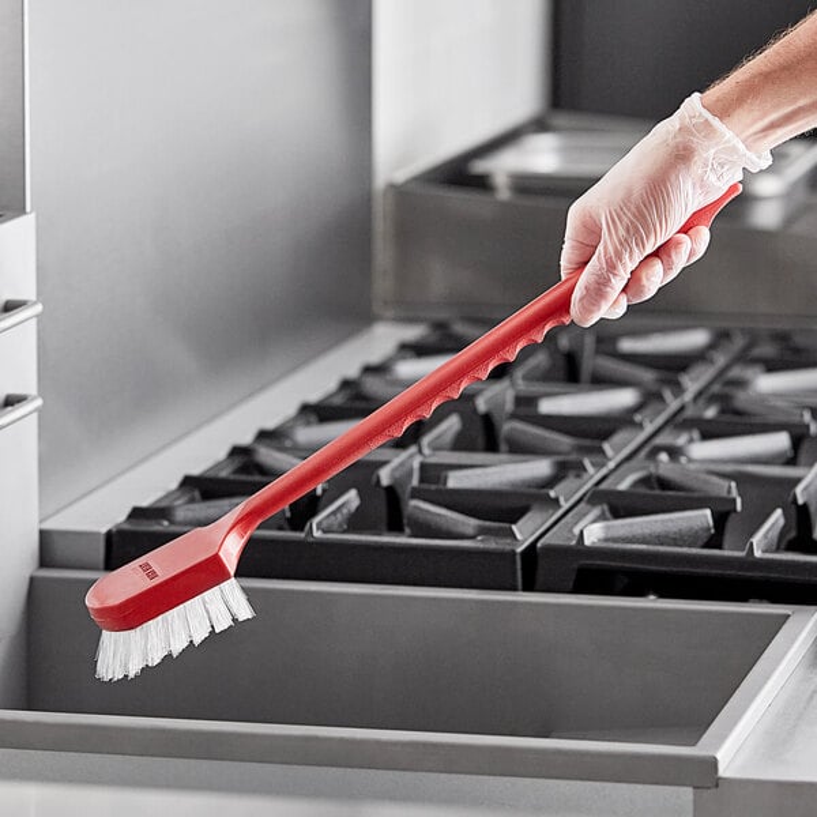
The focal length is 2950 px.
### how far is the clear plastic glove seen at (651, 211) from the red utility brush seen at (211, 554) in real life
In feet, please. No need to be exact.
approximately 1 ft

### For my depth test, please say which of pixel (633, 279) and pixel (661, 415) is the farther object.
pixel (661, 415)

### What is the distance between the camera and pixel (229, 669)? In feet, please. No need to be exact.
approximately 6 ft

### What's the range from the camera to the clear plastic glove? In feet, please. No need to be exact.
approximately 6 ft

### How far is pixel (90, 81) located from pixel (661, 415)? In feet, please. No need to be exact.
approximately 2 ft

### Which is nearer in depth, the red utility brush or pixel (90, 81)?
the red utility brush

